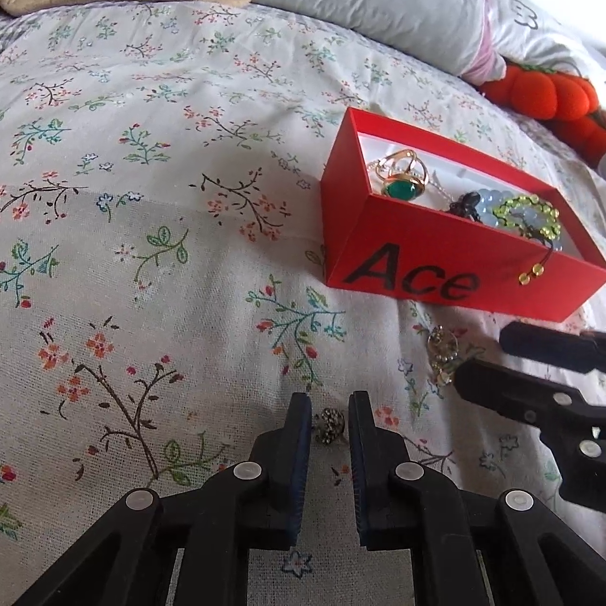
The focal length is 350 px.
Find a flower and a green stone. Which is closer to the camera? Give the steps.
Flower: at (96, 344), depth ≈ 10.9 cm
Green stone: at (401, 189), depth ≈ 16.8 cm
Depths: 10.9 < 16.8
Closer to the camera: flower
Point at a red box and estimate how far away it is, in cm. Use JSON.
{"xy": [390, 247], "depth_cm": 15.5}
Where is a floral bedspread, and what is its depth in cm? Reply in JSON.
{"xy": [143, 309], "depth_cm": 12.7}
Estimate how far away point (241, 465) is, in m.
0.078
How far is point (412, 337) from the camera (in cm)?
17.4
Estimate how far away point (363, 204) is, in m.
0.135
